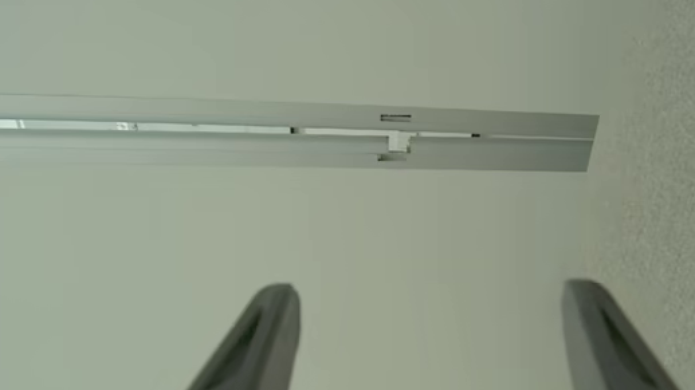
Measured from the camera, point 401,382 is ninety-seven centimetres away.
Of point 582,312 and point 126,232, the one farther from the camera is point 126,232.
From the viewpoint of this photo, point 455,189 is eighty-two centimetres away.
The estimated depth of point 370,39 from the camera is seventy-four centimetres.
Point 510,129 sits seventy-eight centimetres from the camera.
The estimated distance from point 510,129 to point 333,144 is twenty-one centimetres.
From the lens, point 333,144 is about eighty centimetres away.
